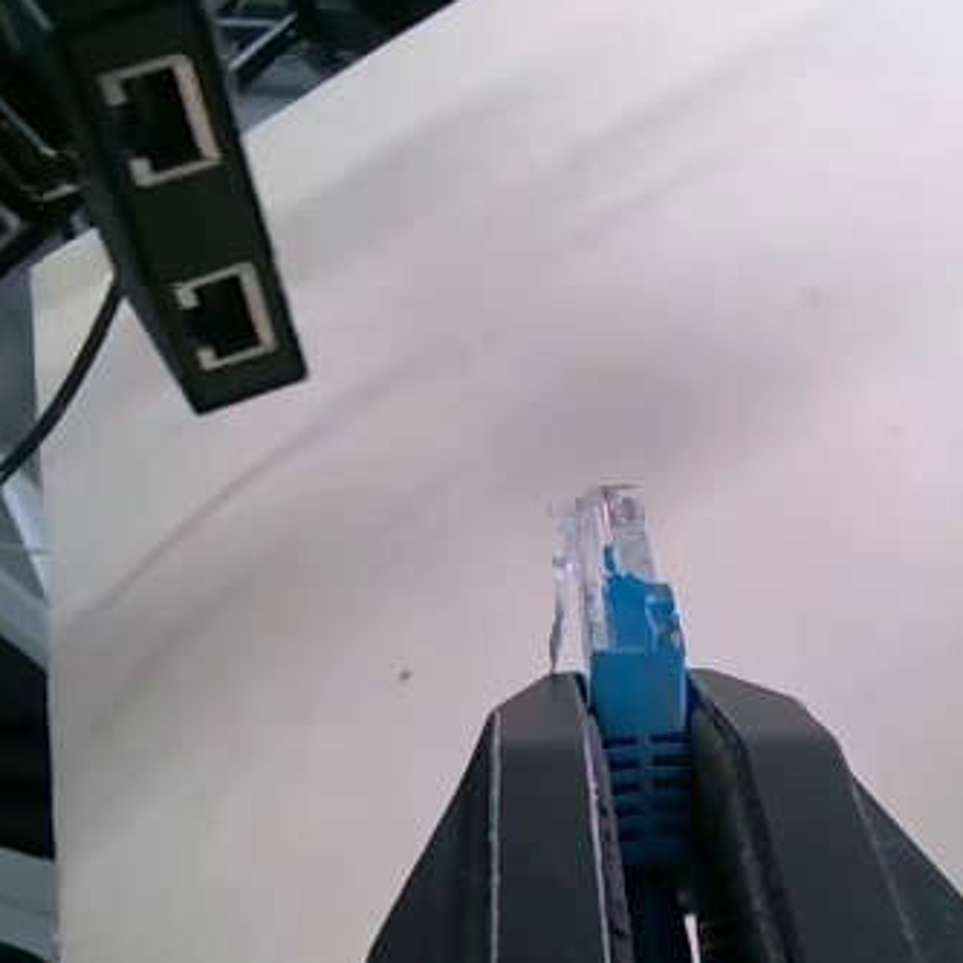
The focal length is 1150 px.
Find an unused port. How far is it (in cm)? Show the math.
Pixel: (169, 137)
Edge pixels: (118, 134), (204, 107)
Size in pixels = sqrt((204 - 118)^2 + (134 - 107)^2) = 90 px
Actual size ≈ 1.1 cm
Distance from the camera = focal length * actual size / size in pixels = 1150 * 1.1 / 90 = 14.1 cm
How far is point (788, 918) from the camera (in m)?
0.064
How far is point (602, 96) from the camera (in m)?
0.399
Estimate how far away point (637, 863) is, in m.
0.084
